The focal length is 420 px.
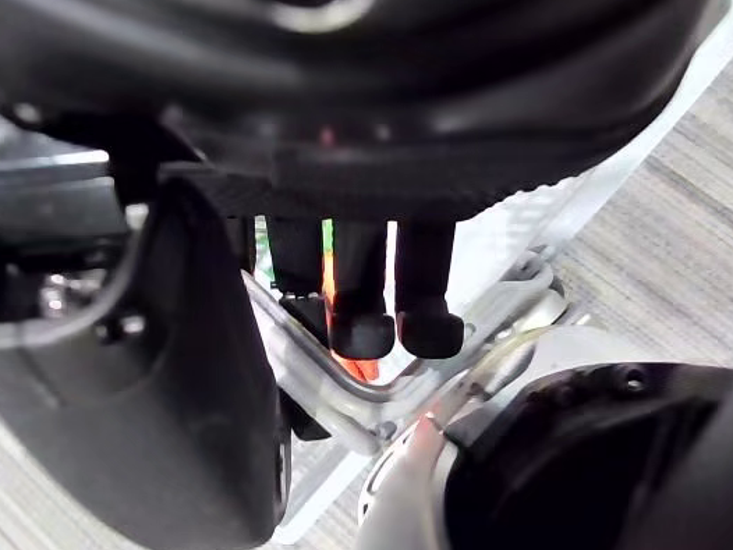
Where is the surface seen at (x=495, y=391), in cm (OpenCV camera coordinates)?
(3.7, 3.3, 11.9)

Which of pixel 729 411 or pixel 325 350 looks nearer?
pixel 729 411

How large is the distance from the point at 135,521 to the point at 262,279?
0.075 meters

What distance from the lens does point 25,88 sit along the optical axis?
0.136 feet

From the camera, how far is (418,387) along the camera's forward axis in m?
0.130

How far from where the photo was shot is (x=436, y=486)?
0.113m

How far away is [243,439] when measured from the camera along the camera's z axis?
0.204 ft

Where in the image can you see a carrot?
(360, 368)

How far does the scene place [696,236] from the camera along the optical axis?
532 mm

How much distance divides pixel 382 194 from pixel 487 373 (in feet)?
0.285

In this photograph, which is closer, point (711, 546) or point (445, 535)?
point (711, 546)

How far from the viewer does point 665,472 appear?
0.316 ft

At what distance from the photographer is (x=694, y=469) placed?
74mm

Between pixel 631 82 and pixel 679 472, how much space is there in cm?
7.7

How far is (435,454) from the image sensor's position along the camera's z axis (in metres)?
0.119

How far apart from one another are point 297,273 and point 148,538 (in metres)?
0.072

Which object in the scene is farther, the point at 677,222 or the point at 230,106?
the point at 677,222

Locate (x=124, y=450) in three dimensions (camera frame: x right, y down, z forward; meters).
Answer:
(-0.029, 0.021, 0.051)
